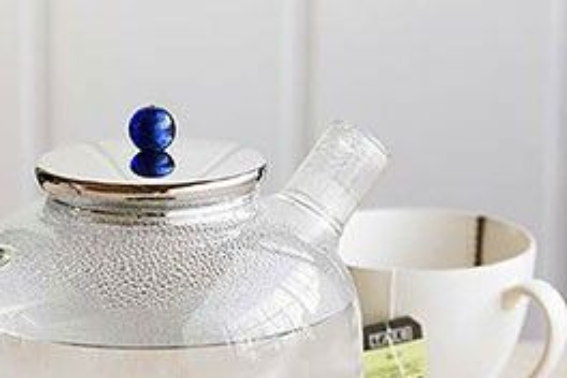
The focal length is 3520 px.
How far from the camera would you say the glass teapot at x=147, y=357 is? 136 cm
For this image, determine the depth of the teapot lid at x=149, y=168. 134 cm
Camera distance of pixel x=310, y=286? 139 cm
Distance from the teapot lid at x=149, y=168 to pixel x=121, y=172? 1 cm
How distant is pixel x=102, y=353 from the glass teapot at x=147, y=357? 2 cm
